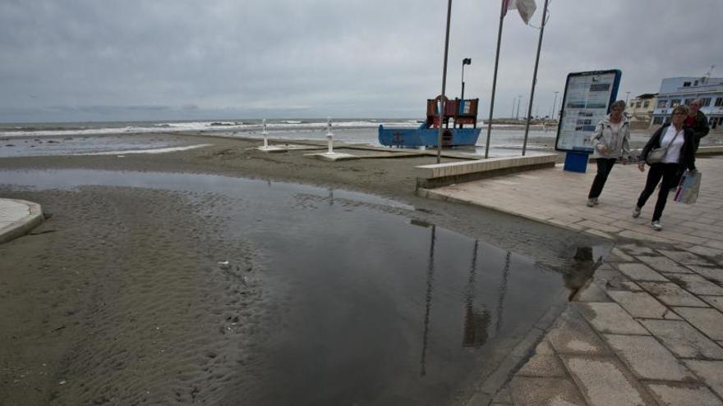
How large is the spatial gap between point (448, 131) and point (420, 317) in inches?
818

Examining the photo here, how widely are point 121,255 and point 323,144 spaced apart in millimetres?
15147

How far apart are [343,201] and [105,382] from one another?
497 centimetres

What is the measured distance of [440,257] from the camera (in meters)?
4.15

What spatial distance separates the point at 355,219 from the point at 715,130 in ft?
222

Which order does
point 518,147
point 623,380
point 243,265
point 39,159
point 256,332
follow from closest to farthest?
point 623,380 < point 256,332 < point 243,265 < point 39,159 < point 518,147

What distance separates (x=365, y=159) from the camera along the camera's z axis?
12.5 meters

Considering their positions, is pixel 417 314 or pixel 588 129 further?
pixel 588 129

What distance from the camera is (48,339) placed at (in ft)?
8.24

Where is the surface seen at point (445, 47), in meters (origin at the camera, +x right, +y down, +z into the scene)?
(1.86, -3.43, 7.59)

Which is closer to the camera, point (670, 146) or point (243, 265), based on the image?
point (243, 265)

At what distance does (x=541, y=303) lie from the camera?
3.10 m

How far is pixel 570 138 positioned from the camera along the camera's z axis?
10172mm

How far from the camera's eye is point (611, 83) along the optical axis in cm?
908

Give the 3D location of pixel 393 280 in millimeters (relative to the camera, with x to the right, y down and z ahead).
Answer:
(335, 797, 3547)

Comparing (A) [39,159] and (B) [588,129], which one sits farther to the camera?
(A) [39,159]

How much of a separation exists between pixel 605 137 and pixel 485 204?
233 centimetres

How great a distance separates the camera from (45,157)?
1335 cm

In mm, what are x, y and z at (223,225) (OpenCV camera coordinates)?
(-2101, 339, 5250)

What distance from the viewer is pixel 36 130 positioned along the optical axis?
37.3m

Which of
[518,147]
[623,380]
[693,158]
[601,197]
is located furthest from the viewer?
[518,147]

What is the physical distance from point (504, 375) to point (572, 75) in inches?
411

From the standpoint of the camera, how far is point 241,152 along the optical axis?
14867 millimetres
